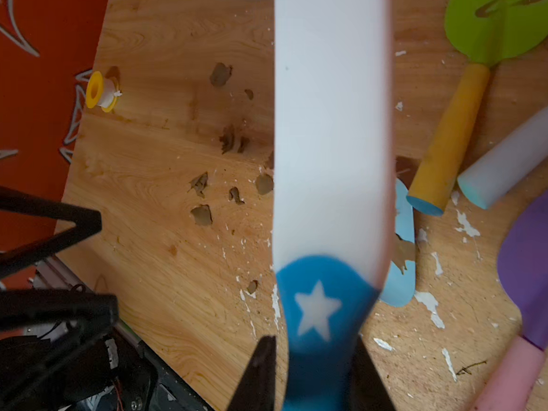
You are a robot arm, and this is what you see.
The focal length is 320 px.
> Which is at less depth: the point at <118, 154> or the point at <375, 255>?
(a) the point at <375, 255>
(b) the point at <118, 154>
(a)
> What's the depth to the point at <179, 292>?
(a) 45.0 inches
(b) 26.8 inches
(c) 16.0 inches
(c)
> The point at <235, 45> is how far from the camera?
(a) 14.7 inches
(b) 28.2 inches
(a)
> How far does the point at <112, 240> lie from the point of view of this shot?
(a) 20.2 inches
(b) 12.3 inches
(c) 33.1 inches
(a)
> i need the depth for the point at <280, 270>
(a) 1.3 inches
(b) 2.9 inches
(b)
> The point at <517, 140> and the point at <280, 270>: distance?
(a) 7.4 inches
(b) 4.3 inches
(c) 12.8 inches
(a)
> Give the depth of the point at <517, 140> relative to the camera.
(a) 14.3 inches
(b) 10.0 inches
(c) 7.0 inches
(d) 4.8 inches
(c)
